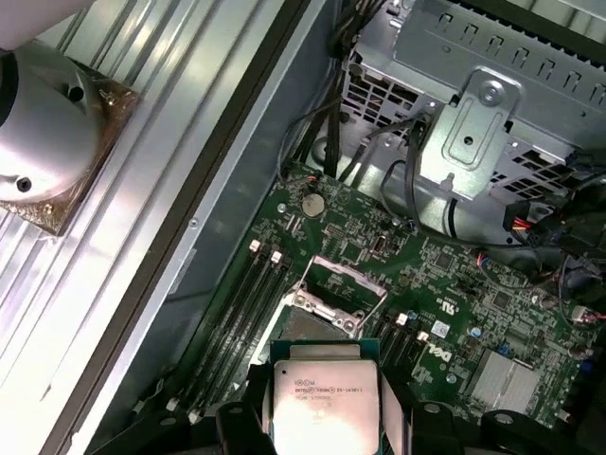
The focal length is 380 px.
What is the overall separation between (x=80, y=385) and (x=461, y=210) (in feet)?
1.026

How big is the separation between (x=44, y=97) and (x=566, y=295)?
1.503ft

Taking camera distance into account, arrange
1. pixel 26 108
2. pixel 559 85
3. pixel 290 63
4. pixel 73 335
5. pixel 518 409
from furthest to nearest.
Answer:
pixel 73 335 > pixel 518 409 > pixel 26 108 > pixel 559 85 > pixel 290 63

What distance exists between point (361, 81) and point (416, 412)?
24.1 centimetres

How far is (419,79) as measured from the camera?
0.838 ft

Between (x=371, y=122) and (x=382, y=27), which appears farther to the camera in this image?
(x=371, y=122)

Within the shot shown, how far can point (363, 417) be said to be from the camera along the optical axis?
5.68 inches

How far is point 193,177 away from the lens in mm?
182

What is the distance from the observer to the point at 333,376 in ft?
0.482

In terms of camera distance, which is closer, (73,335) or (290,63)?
(290,63)

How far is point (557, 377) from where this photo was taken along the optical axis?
0.311 m

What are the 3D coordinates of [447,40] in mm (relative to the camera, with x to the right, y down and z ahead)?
(99, -132, 255)

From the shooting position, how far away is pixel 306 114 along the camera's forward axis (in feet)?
1.067

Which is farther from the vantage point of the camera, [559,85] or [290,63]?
[559,85]

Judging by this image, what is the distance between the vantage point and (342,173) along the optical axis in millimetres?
344

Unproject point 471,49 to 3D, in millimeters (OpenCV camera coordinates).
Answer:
(115, -125, 254)

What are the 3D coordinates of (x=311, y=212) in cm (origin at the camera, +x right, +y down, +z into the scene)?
(0.8, -1.7, 32.4)

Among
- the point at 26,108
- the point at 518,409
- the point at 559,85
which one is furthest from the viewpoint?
the point at 518,409

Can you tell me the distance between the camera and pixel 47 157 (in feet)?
1.032

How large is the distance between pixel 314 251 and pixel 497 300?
16.2cm

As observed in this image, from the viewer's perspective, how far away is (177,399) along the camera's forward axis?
308 millimetres

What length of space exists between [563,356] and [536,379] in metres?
0.033

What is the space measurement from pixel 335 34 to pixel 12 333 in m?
0.395
